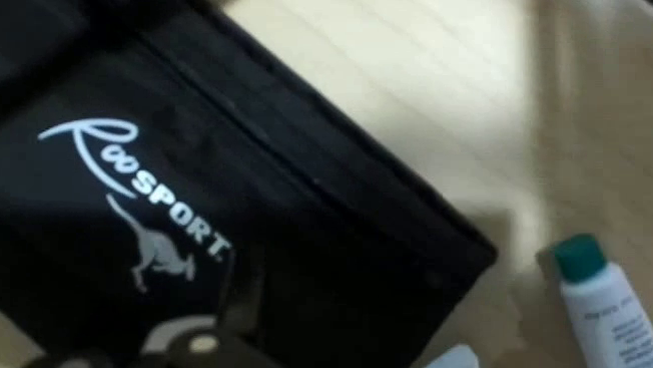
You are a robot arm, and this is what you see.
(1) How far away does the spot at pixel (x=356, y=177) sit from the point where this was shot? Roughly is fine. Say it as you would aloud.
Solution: eighteen centimetres
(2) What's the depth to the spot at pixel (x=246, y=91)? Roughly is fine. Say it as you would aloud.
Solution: eighteen centimetres
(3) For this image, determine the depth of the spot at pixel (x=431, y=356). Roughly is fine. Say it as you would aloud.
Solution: twenty centimetres
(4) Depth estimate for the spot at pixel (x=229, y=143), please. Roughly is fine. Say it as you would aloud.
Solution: eighteen centimetres
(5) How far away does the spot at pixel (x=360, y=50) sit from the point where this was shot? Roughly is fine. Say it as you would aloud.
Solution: twenty centimetres
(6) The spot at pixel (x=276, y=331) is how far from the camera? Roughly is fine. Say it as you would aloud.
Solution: eighteen centimetres
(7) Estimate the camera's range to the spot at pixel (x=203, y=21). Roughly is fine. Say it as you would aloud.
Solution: eighteen centimetres
